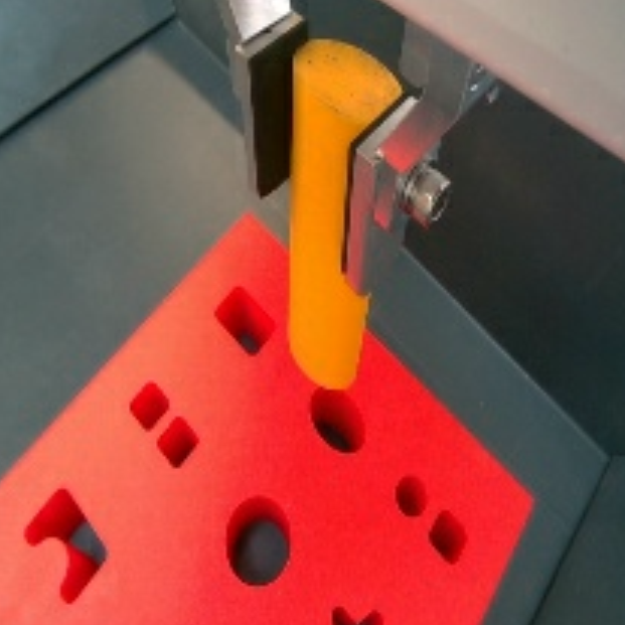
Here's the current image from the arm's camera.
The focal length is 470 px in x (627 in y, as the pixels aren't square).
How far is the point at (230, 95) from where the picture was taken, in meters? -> approx. 0.445 meters
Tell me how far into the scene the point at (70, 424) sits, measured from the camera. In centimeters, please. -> approx. 27.0 centimeters
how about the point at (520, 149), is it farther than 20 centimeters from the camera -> yes
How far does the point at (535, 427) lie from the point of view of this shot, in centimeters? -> approx. 34.5 centimeters
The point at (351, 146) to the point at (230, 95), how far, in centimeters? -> approx. 35.6 centimeters
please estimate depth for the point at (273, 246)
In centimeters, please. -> approx. 32.6 centimeters
